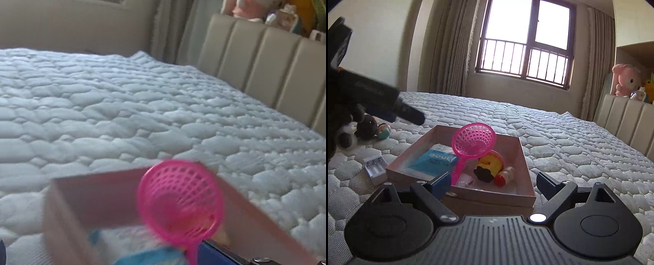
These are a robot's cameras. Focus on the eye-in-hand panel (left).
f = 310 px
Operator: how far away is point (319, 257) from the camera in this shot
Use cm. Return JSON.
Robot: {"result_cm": 35.9}
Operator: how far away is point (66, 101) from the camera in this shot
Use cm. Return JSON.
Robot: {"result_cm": 64.3}
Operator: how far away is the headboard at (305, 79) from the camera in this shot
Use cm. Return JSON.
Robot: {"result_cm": 113.7}
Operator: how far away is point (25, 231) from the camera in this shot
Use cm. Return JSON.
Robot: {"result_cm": 26.7}
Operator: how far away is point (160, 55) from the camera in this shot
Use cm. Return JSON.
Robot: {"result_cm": 227.2}
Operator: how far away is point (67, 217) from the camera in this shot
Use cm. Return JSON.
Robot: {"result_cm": 22.1}
